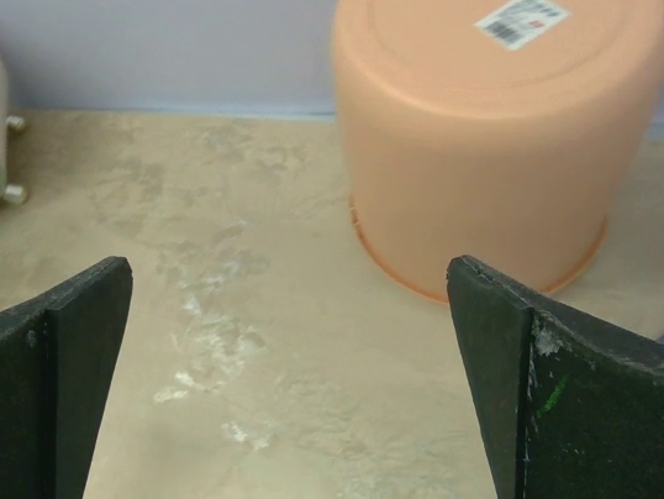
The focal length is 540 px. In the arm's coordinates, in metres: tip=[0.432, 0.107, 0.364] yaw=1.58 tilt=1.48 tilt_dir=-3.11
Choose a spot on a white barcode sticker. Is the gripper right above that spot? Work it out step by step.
White barcode sticker: pixel (521, 20)
Where the gripper would land: (391, 456)
Error right in the picture: about 0.116 m
Error up in the picture: about 0.190 m
Picture right, in the arm's axes = (cos(yaw), sin(yaw)) = (cos(1.58), sin(1.58)) = (-0.009, 1.000)
Picture up, in the arm's axes = (-sin(yaw), cos(yaw)) = (-1.000, -0.009)
Move = error right * picture right + error up * picture up = 0.116 * (-0.009, 1.000) + 0.190 * (-1.000, -0.009) = (-0.191, 0.114) m
Target = tip + move = (0.432, 0.107) + (-0.191, 0.114) = (0.241, 0.221) m
Distance to move = sqrt((-0.191)^2 + 0.114^2) = 0.222 m
Lined up (within 0.02 m)? 0.222 >= 0.02, so no
